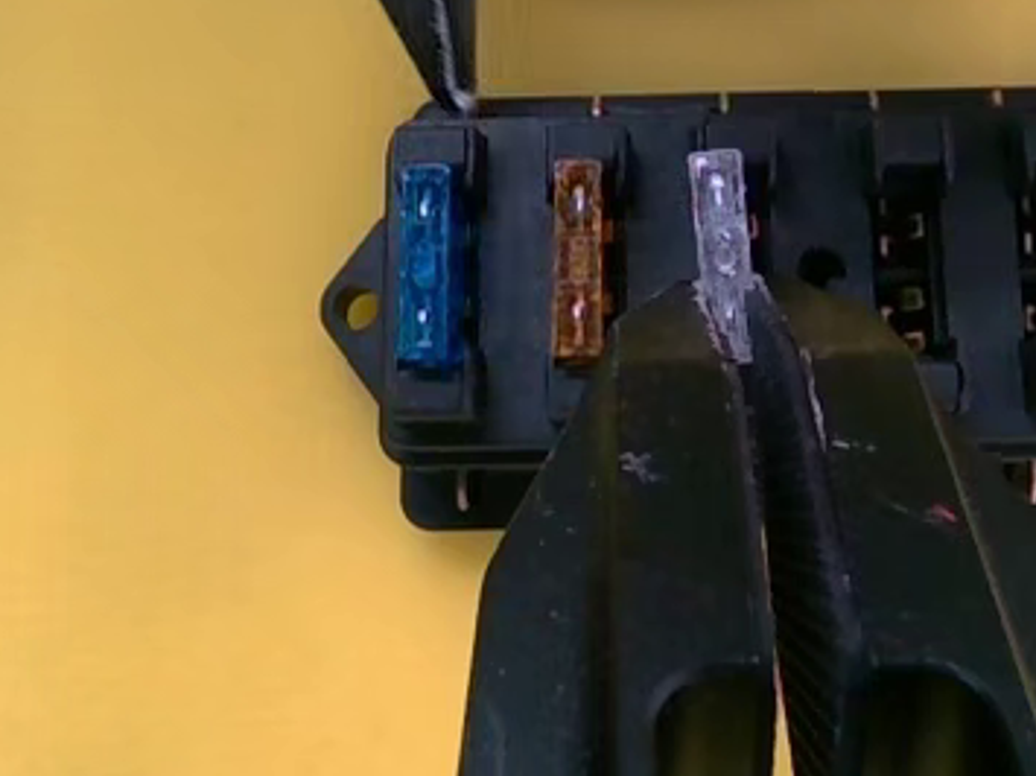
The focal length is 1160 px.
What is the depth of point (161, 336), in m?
0.144
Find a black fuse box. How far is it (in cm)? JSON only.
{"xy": [920, 293], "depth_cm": 11.9}
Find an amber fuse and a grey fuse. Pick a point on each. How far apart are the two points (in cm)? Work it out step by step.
Amber fuse: at (579, 269), depth ≈ 11.5 cm
Grey fuse: at (719, 214), depth ≈ 10.5 cm
Gap in the image plane ≈ 1.4 cm
Depth gap = 11.5 - 10.5 = 1.0 cm
Distance = sqrt(gap in the image plane^2 + depth gap^2) = sqrt(1.4^2 + 1.0^2) = 1.7 cm
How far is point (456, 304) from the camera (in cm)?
11.5
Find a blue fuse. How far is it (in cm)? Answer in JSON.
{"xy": [430, 266], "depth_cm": 11.5}
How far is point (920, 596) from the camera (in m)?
0.061
